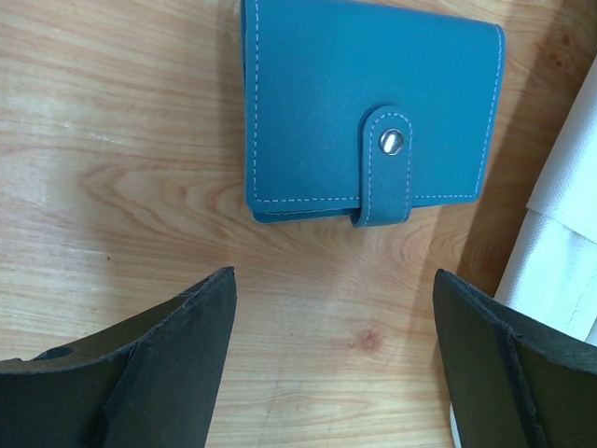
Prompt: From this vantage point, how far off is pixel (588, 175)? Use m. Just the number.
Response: 0.147

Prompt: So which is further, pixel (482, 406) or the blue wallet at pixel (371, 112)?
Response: blue wallet at pixel (371, 112)

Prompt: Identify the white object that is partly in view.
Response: It looks like a piece of folded white fabric.

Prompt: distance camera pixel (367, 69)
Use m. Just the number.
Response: 0.140

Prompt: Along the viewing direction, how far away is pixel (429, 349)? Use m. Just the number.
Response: 0.202

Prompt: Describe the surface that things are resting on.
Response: Things are resting on a light brown wooden surface with visible grain.

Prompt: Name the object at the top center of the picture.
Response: a blue wallet

